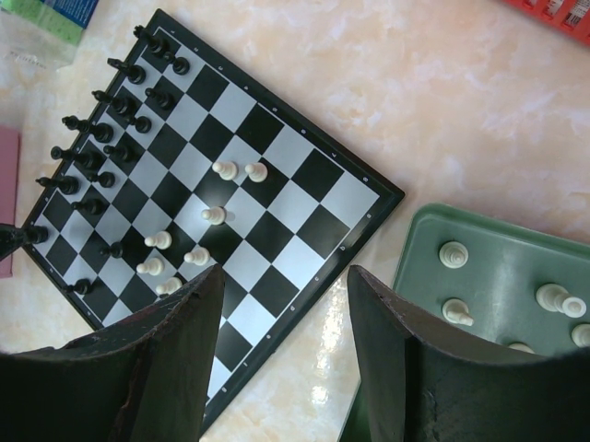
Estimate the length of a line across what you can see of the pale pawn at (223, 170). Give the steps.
Actual size ~ 1.9 cm
Endpoints: (214, 170), (237, 170)
Size in pixels = 237 - 214 = 23 px
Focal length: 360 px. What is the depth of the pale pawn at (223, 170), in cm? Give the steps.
Depth = focal length * actual size / size in pixels = 360 * 1.9 / 23 = 29.7 cm
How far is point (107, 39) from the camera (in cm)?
36.7
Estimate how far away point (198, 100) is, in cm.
31.6
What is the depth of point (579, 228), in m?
0.247
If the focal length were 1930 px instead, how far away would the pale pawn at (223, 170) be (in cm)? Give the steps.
Depth = focal length * actual size / size in pixels = 1930 * 1.9 / 23 = 159.4 cm
